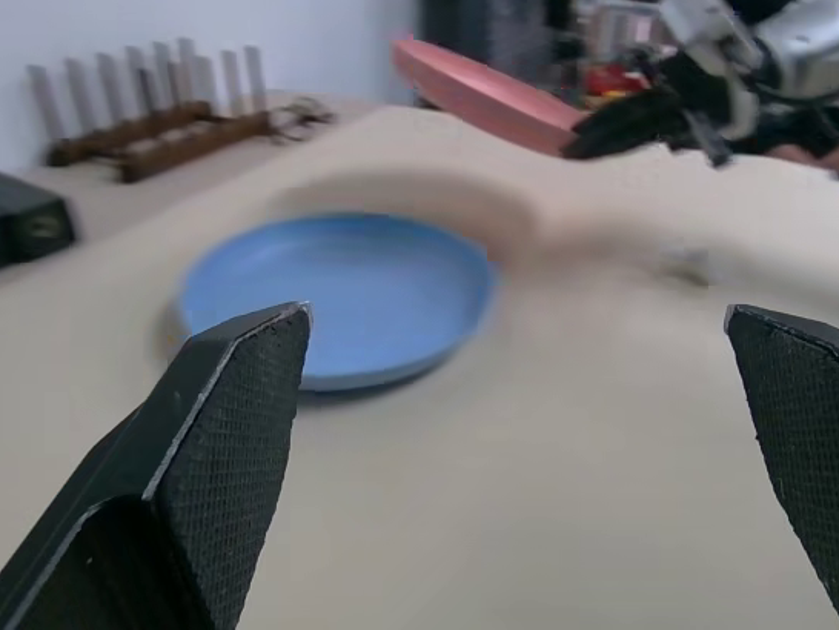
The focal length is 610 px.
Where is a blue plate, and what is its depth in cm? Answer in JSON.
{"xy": [398, 291], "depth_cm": 38.9}
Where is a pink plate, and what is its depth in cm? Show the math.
Pixel: (481, 96)
Opposite edges: (393, 57), (572, 137)
Apparent span = √((572 − 393)² + (137 − 57)²) = 196 px
Physical span ≈ 13.6 cm
Depth = focal length × physical span / apparent span = 610 × 13.6 / 196 = 42.3 cm
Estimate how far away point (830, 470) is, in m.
0.074
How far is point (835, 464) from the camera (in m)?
0.074
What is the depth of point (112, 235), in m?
0.466
